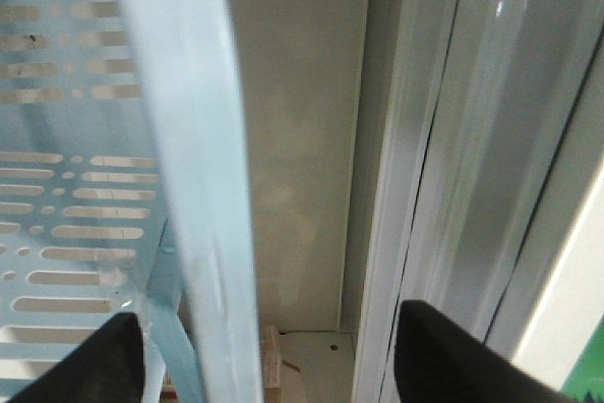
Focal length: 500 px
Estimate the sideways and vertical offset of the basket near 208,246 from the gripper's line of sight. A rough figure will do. 1 centimeter left, 4 centimeters up
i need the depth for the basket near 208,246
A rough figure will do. ~8 centimeters
